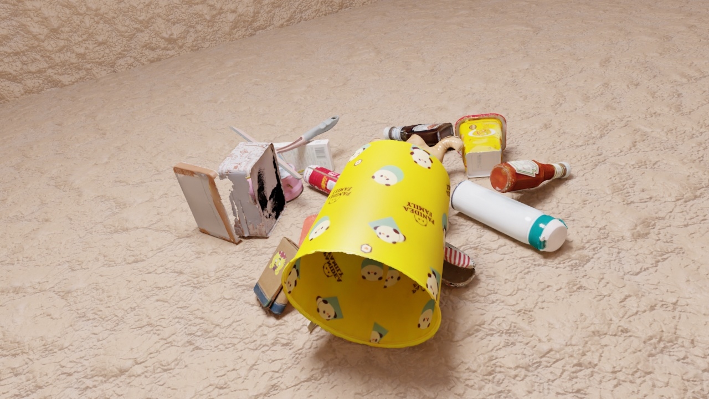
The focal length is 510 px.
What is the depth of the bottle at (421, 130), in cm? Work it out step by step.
Endpoints: (383, 136), (453, 134)
Real size ≈ 18.1 cm
Size in pixels = √((453 − 383)² + (136 − 134)²) = 70 px
Distance = focal length × real size / size in pixels = 510 × 18.1 / 70 = 131.9 cm
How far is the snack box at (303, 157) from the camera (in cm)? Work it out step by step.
Endpoints: (277, 155), (330, 150)
Real size ≈ 13.4 cm
Size in pixels = √((330 − 277)² + (155 − 150)²) = 53 px
Distance = focal length × real size / size in pixels = 510 × 13.4 / 53 = 128.9 cm
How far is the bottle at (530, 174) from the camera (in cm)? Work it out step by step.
Endpoints: (490, 179), (570, 167)
Real size ≈ 16.5 cm
Size in pixels = √((570 − 490)² + (179 − 167)²) = 81 px
Distance = focal length × real size / size in pixels = 510 × 16.5 / 81 = 103.9 cm
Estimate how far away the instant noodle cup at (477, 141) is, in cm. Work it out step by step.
Endpoints: (480, 114), (480, 177)
Real size ≈ 14.4 cm
Size in pixels = 177 − 114 = 63 px
Distance = focal length × real size / size in pixels = 510 × 14.4 / 63 = 116.6 cm
